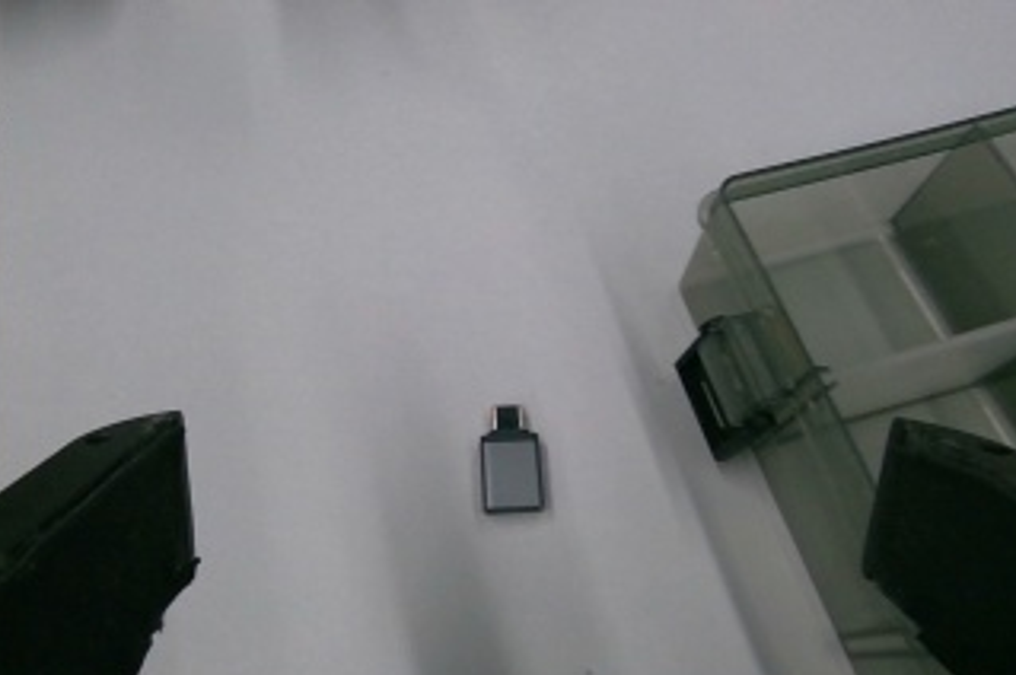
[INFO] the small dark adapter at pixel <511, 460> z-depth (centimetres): 17
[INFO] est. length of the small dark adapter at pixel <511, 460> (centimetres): 3
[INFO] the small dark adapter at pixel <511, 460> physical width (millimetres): 14
